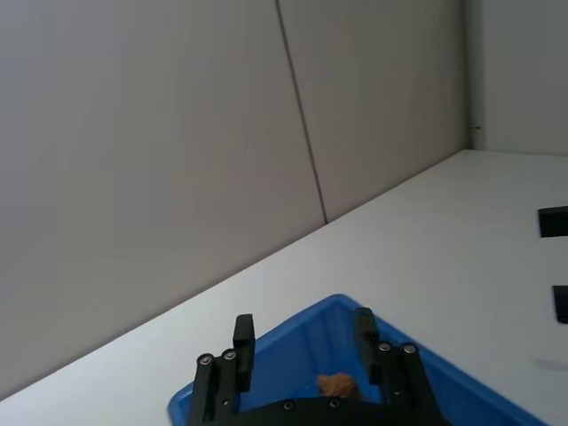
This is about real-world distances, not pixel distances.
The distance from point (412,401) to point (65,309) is 41.7 cm.
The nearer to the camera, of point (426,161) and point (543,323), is point (543,323).
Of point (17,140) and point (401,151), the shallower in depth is point (17,140).
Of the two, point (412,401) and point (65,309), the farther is point (65,309).
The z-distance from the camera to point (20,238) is 37.3 cm.
